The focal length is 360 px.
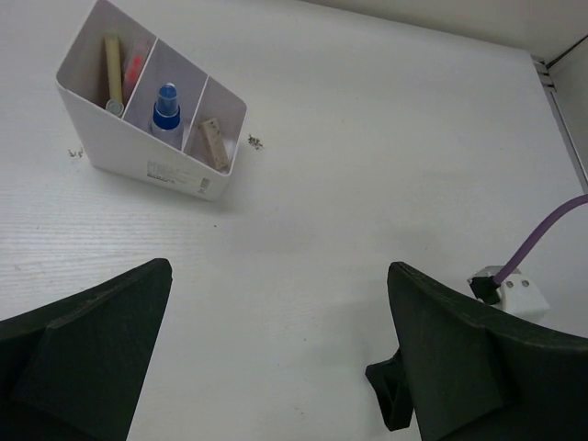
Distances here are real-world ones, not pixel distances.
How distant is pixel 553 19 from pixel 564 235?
42.3cm

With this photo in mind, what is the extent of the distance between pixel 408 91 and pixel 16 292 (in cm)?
57.7

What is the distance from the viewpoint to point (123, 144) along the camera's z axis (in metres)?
0.320

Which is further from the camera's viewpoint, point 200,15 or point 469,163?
point 469,163

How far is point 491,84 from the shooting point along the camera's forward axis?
657 mm

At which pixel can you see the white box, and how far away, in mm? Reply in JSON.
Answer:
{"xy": [154, 165], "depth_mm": 349}

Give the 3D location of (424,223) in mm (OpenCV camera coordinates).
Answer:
(187, -3, 501)

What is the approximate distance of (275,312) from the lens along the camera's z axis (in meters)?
0.393

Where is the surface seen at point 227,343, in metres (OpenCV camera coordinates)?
(-0.065, 0.120, 0.367)

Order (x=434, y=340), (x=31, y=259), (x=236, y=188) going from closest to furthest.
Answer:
(x=434, y=340) < (x=31, y=259) < (x=236, y=188)

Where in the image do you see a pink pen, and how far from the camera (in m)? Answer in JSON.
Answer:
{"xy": [136, 67], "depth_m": 0.323}

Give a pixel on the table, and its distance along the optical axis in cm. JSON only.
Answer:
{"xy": [386, 129], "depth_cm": 53.3}

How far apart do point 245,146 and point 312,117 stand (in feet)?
0.366

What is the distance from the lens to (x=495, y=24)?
66.9 centimetres

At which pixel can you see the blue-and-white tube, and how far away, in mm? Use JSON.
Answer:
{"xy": [166, 109], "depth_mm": 299}

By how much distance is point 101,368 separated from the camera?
0.097 meters

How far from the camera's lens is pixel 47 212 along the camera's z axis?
1.144 ft

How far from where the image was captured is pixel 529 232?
0.567 m

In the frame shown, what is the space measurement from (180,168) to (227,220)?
8.7cm

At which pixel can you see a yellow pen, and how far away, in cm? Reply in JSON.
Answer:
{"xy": [113, 73], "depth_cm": 32.6}

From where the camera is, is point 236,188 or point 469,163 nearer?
point 236,188

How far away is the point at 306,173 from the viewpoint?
0.463 metres
